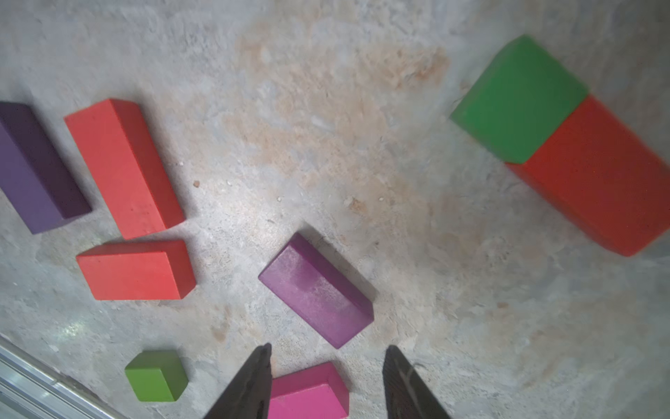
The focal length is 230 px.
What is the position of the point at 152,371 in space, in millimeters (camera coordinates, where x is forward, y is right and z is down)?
(162, -120, 97)

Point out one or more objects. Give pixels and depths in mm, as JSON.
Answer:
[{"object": "green square", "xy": [522, 98], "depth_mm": 87}, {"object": "red rectangle", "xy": [597, 173], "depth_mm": 91}, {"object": "plum block", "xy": [314, 290], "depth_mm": 125}]

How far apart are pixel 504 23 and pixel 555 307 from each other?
130 millimetres

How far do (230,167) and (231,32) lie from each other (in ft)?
0.194

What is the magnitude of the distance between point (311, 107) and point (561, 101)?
9.8cm

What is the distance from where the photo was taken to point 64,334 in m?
0.183

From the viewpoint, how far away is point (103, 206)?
14.6cm

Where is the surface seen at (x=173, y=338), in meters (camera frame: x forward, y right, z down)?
(0.169, -0.110, 0.080)

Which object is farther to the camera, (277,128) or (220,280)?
(220,280)

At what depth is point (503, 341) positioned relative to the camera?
134 mm

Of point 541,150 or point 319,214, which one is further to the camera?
point 319,214

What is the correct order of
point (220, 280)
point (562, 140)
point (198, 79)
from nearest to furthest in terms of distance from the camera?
1. point (562, 140)
2. point (198, 79)
3. point (220, 280)

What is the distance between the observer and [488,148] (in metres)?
0.098

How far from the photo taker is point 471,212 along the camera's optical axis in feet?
0.384

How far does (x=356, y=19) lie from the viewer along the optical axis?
0.334 feet

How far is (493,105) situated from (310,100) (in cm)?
7.6

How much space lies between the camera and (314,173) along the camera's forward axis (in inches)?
4.84

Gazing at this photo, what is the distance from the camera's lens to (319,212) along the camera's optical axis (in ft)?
0.422
